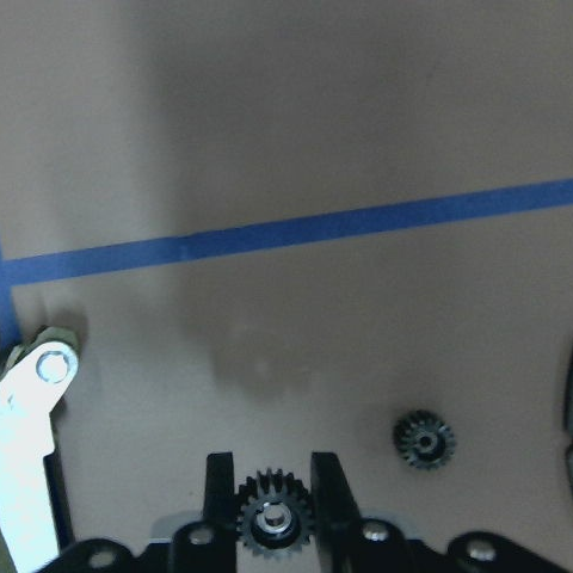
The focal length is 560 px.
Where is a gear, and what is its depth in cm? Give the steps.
Location: (425, 442)
Edges: (402, 418), (446, 463)
Size in pixels = sqrt((446 - 402)**2 + (463 - 418)**2) = 63 px
Real size ~ 2.4 cm
Depth = focal length * real size / size in pixels = 560 * 2.4 / 63 = 21.3 cm
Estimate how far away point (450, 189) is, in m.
0.188
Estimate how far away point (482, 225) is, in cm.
19.1
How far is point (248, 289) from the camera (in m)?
0.187
